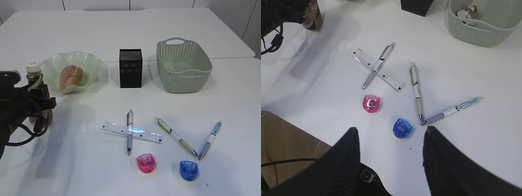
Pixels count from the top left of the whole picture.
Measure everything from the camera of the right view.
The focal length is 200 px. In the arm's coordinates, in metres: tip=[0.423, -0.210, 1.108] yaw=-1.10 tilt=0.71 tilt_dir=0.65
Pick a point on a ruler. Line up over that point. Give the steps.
Ruler: at (391, 79)
Where the gripper would land: (411, 142)
Gap right in the picture ~ -0.042 m
Gap up in the picture ~ 0.151 m
Picture right, in the arm's axes = (cos(yaw), sin(yaw)) = (cos(-1.10), sin(-1.10)) = (0.454, -0.891)
Picture up, in the arm's axes = (-sin(yaw), cos(yaw)) = (0.891, 0.454)
Move = gap right * picture right + gap up * picture up = -0.042 * (0.454, -0.891) + 0.151 * (0.891, 0.454) = (0.115, 0.106) m
Target = tip + move = (0.423, -0.210) + (0.115, 0.106) = (0.538, -0.104) m
Length of the move = sqrt(0.115**2 + 0.106**2) = 0.156 m
Lined up before moving (within 0.02 m)? 0.156 >= 0.02, so no
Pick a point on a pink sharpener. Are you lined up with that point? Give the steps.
Pink sharpener: at (371, 103)
Where the gripper would land: (411, 142)
Gap right in the picture ~ -0.087 m
Gap up in the picture ~ 0.088 m
Picture right, in the arm's axes = (cos(yaw), sin(yaw)) = (cos(-1.10), sin(-1.10)) = (0.454, -0.891)
Picture up, in the arm's axes = (-sin(yaw), cos(yaw)) = (0.891, 0.454)
Move = gap right * picture right + gap up * picture up = -0.087 * (0.454, -0.891) + 0.088 * (0.891, 0.454) = (0.039, 0.117) m
Target = tip + move = (0.423, -0.210) + (0.039, 0.117) = (0.462, -0.093) m
Length of the move = sqrt(0.039**2 + 0.117**2) = 0.123 m
Lined up (within 0.02 m)? 0.123 >= 0.02, so no
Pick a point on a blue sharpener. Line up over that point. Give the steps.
Blue sharpener: at (403, 128)
Where the gripper would land: (411, 142)
Gap right in the picture ~ -0.015 m
Gap up in the picture ~ 0.029 m
Picture right, in the arm's axes = (cos(yaw), sin(yaw)) = (cos(-1.10), sin(-1.10)) = (0.454, -0.891)
Picture up, in the arm's axes = (-sin(yaw), cos(yaw)) = (0.891, 0.454)
Move = gap right * picture right + gap up * picture up = -0.015 * (0.454, -0.891) + 0.029 * (0.891, 0.454) = (0.019, 0.027) m
Target = tip + move = (0.423, -0.210) + (0.019, 0.027) = (0.442, -0.183) m
Length of the move = sqrt(0.019**2 + 0.027**2) = 0.033 m
Lined up before moving (within 0.02 m)? 0.033 >= 0.02, so no
